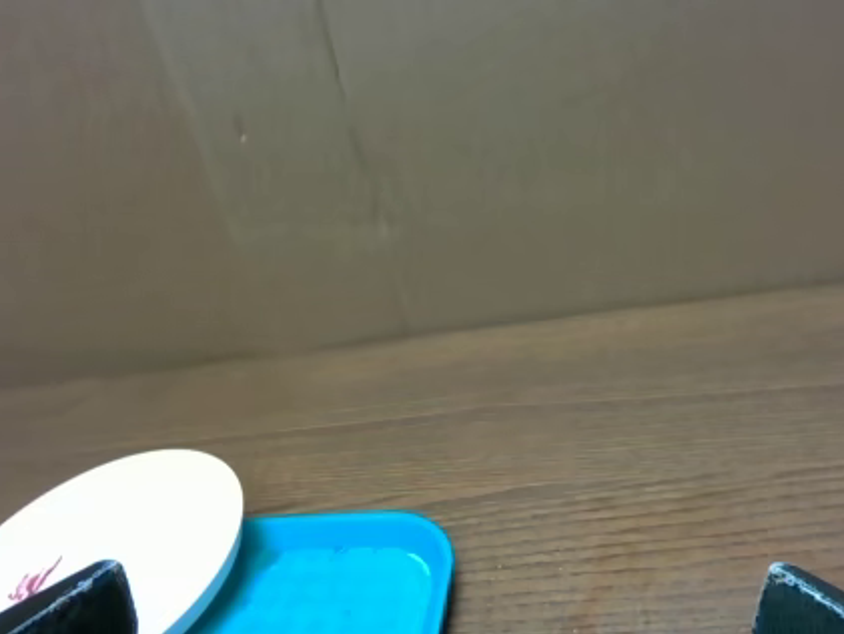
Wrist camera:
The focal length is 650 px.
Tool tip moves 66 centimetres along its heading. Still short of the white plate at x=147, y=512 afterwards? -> no
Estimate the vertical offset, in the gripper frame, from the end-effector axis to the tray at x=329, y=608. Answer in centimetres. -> 19.4 centimetres down
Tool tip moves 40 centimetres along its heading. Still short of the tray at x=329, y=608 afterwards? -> no
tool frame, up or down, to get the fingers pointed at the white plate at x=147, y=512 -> down
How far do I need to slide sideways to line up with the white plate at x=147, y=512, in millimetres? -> 198 millimetres left
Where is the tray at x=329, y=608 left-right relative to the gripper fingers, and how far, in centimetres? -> 6.1 centimetres left
